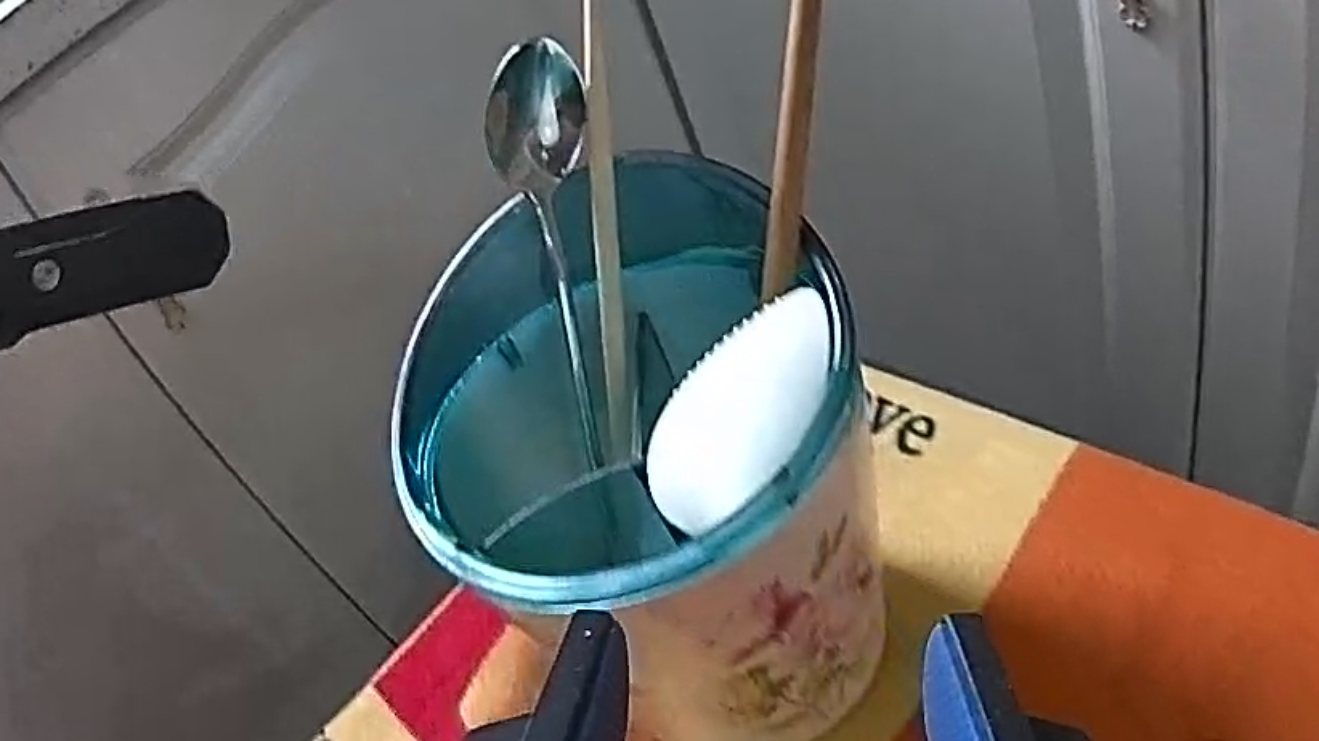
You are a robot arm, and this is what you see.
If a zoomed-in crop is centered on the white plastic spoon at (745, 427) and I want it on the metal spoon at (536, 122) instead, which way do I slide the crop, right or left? Left
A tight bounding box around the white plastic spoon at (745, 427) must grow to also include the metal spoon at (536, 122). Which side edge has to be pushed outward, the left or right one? Left
